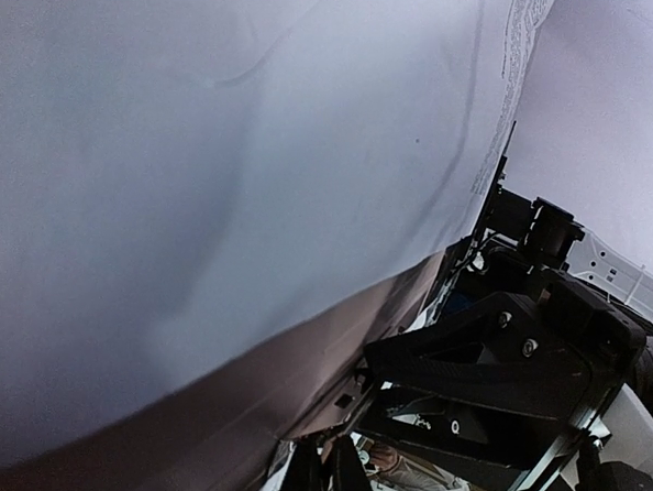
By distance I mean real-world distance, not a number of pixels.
Going straight from the point at [539, 181] to the point at [612, 352] covers 61.5 cm.
Between the point at [643, 335] and the point at [500, 196], the nearer to the camera turns out to be the point at [643, 335].
Along the camera's viewing axis, the point at [544, 411] is 10.6 cm out.
From the camera's viewpoint, the farther of the point at [611, 115] and the point at [539, 181] is the point at [539, 181].
The z-distance from the camera to the point at [419, 403] is 13.0 cm.
Looking through the camera, the point at [612, 352] is about 10.9 cm away.
The vector from the point at [611, 115] to the point at [643, 335] has a length of 61.1 cm.
